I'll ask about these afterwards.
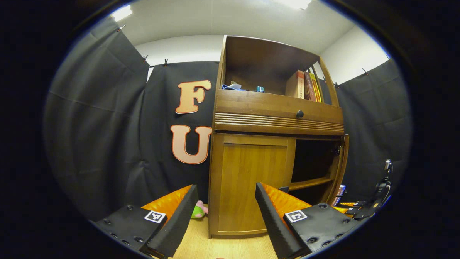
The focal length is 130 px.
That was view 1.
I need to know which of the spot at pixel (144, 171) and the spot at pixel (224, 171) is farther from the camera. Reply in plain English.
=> Checking the spot at pixel (144, 171) against the spot at pixel (224, 171), the farther from the camera turns out to be the spot at pixel (144, 171).
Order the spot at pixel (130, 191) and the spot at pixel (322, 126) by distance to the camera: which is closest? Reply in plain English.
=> Of the spot at pixel (130, 191) and the spot at pixel (322, 126), the lower depth value goes to the spot at pixel (322, 126).
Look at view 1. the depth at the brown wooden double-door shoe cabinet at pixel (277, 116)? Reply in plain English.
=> From the lens, the brown wooden double-door shoe cabinet at pixel (277, 116) is about 36.9 centimeters away.
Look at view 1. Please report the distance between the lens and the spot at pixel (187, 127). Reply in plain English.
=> The distance from the camera to the spot at pixel (187, 127) is 80.8 centimeters.
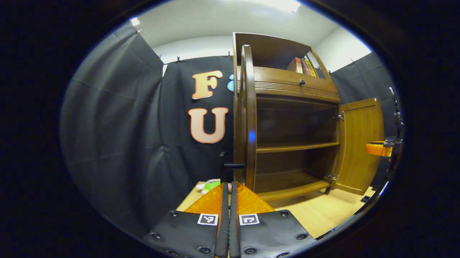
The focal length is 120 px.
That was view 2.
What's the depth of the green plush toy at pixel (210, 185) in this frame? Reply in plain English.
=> The camera sees the green plush toy at pixel (210, 185) at a depth of 61.6 centimeters.
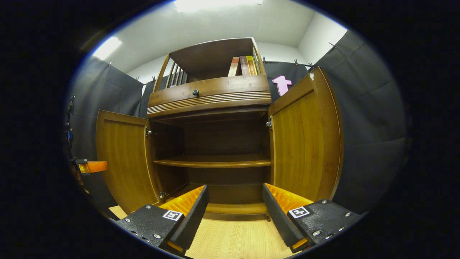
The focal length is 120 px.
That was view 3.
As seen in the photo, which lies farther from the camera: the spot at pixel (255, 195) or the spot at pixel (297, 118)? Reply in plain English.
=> Of the spot at pixel (255, 195) and the spot at pixel (297, 118), the more remote from the camera is the spot at pixel (255, 195).
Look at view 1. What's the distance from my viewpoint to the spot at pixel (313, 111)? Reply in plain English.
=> The camera sees the spot at pixel (313, 111) at a depth of 37.9 centimeters.
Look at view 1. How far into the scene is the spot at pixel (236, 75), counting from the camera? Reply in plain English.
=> The camera sees the spot at pixel (236, 75) at a depth of 79.2 centimeters.
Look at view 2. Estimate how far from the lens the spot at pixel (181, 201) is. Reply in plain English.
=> In camera coordinates, the spot at pixel (181, 201) has a depth of 78.4 centimeters.
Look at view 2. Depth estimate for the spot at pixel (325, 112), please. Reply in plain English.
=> The estimated depth of the spot at pixel (325, 112) from the camera is 49.9 centimeters.
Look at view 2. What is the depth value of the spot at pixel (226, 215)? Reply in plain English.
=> The spot at pixel (226, 215) has a depth from the camera of 6.4 centimeters.
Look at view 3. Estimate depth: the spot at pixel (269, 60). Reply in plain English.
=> The distance between the lens and the spot at pixel (269, 60) is 101.6 centimeters.
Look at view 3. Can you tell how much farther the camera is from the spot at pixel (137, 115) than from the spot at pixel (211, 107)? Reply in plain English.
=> With the spot at pixel (211, 107) set to zero depth, the spot at pixel (137, 115) sits at 45.3 centimeters.
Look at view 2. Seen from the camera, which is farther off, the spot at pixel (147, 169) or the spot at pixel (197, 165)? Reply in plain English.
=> In terms of distance to the camera, between the spot at pixel (147, 169) and the spot at pixel (197, 165) the larger belongs to the spot at pixel (197, 165).
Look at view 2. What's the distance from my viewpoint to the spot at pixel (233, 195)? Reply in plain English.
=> Seen from the camera, the spot at pixel (233, 195) lies at a depth of 9.5 centimeters.
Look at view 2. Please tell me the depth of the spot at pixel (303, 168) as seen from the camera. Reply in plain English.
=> The estimated depth of the spot at pixel (303, 168) from the camera is 76.6 centimeters.
